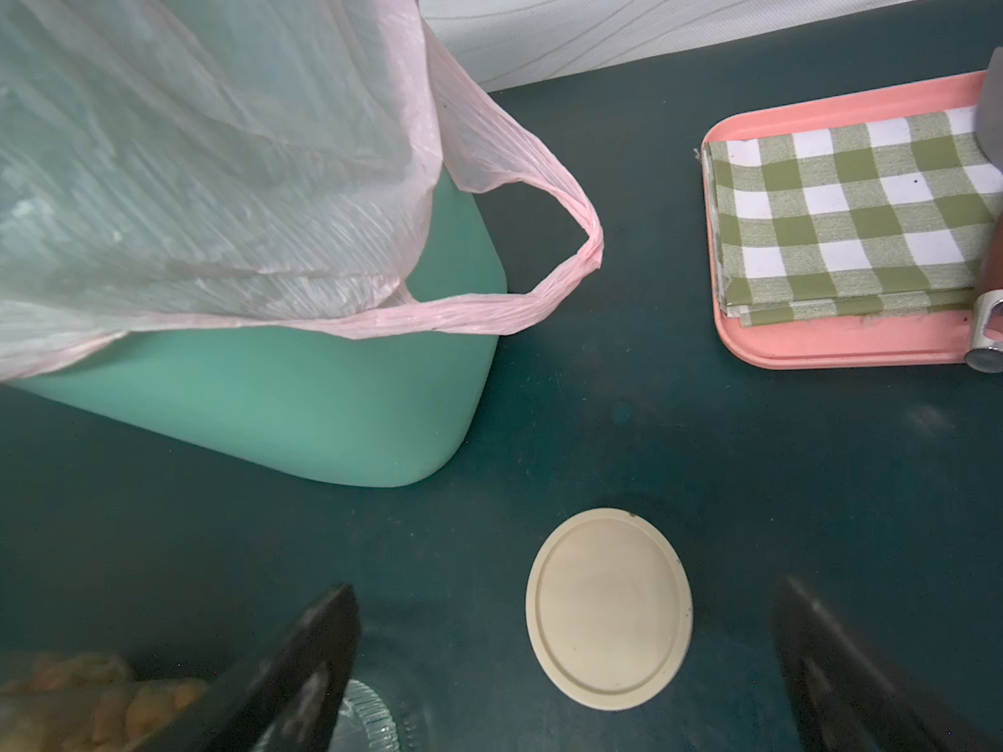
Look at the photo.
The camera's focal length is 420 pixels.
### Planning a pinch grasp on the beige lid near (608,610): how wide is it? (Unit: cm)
The width across the beige lid near (608,610) works out to 8.0 cm.

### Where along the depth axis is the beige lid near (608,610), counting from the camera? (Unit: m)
Along the camera's viewing axis, the beige lid near (608,610) is 0.203 m out.

